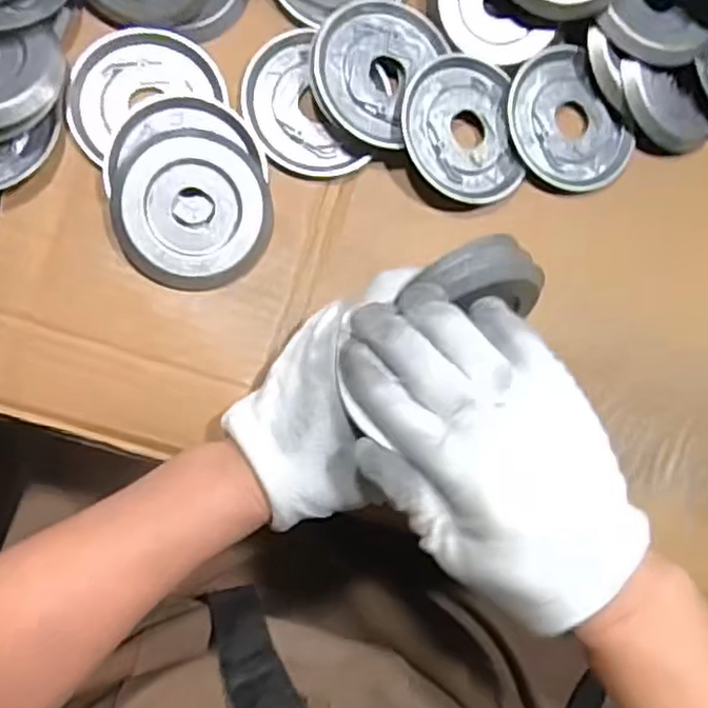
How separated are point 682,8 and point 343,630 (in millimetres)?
463

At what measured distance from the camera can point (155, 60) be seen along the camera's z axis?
39.9cm

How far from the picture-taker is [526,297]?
36.6cm

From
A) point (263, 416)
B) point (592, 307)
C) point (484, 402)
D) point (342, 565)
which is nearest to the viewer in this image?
point (484, 402)

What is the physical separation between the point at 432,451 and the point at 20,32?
1.014 feet

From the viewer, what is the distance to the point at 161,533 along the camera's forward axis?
32.0cm

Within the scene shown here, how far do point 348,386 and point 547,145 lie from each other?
210mm

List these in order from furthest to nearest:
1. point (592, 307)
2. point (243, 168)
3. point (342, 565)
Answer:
point (342, 565)
point (592, 307)
point (243, 168)

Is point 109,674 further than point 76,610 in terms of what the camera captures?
Yes

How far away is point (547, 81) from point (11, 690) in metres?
0.422

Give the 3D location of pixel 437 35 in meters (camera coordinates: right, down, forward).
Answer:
(0.050, -0.191, 0.417)

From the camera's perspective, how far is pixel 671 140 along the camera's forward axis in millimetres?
430

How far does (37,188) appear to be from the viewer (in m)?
0.385

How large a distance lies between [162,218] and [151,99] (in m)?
0.072

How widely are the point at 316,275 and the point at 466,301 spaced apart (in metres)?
0.114

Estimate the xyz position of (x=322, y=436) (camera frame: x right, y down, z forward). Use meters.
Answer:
(-0.015, 0.040, 0.336)

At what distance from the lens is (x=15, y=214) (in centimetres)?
38.2

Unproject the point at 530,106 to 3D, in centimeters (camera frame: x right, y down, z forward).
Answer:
(10.6, -14.9, 42.1)

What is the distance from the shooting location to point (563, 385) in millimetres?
313

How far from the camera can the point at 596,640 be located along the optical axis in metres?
0.293

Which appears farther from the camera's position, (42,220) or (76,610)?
(42,220)

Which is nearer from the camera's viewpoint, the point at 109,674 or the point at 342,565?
the point at 109,674

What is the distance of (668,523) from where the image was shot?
0.421 m
